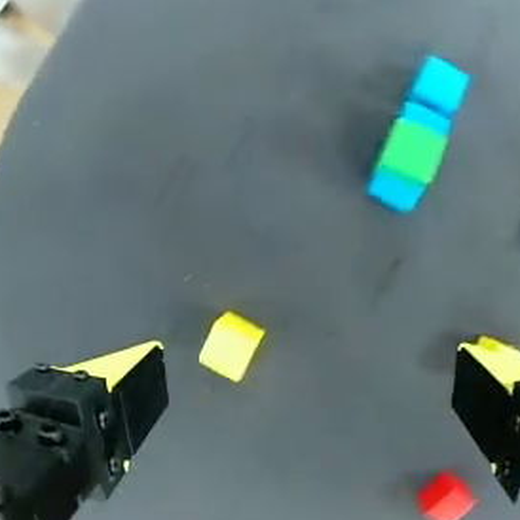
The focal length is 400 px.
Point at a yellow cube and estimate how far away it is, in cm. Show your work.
Pixel: (234, 338)
Endpoints: (208, 334), (253, 356)
Size in pixels = √((253 − 208)² + (356 − 334)²) = 50 px
Real size ≈ 3.1 cm
Distance = focal length × real size ÷ size in pixels = 400 × 3.1 ÷ 50 = 24.8 cm
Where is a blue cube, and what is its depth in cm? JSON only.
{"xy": [439, 86], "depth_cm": 25.0}
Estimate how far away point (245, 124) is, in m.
0.280
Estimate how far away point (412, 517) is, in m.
0.246
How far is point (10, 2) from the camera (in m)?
1.053
